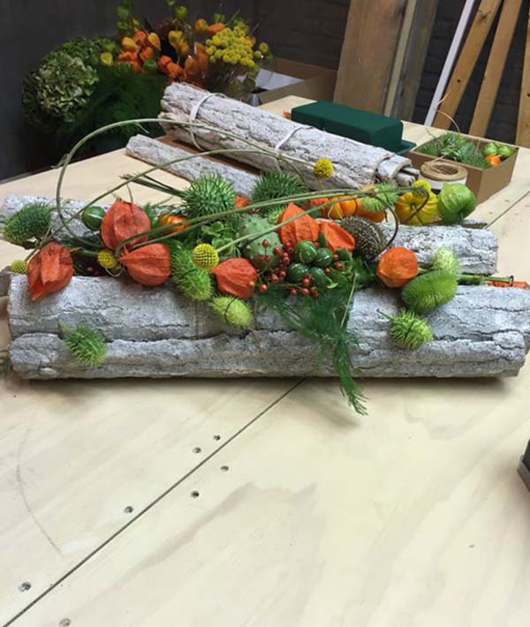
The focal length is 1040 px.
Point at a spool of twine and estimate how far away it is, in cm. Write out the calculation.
Position in the image: (442, 174)
Edge pixels: (420, 172), (466, 174)
Apparent size = √((466 − 420)² + (174 − 172)²) = 46 px
Real size ≈ 6.9 cm
Distance = focal length × real size / apparent size = 1040 × 6.9 / 46 = 156.0 cm
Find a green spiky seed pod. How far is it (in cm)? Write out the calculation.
Position in the image: (276, 191)
Edge pixels: (253, 202), (299, 177)
Apparent size = √((299 − 253)² + (202 − 177)²) = 52 px
Real size ≈ 6.4 cm
Distance = focal length × real size / apparent size = 1040 × 6.4 / 52 = 128.0 cm
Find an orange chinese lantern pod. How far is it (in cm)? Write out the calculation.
Position in the image: (49, 270)
Edge pixels: (31, 298), (64, 246)
Apparent size = √((64 − 31)² + (298 − 246)²) = 62 px
Real size ≈ 6.7 cm
Distance = focal length × real size / apparent size = 1040 × 6.7 / 62 = 112.4 cm
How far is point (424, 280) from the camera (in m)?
1.152
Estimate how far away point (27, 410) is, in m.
1.145
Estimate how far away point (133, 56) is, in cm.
201.9
